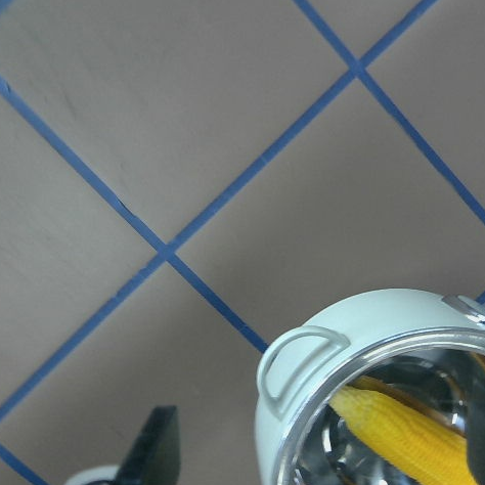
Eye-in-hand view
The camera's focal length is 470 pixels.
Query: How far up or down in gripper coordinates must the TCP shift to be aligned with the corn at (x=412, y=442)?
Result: It's 4.5 in down in the gripper's frame.
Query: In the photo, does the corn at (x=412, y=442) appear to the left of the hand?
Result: No
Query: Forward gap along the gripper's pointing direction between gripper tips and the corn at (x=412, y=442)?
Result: About 7.6 in, forward only.
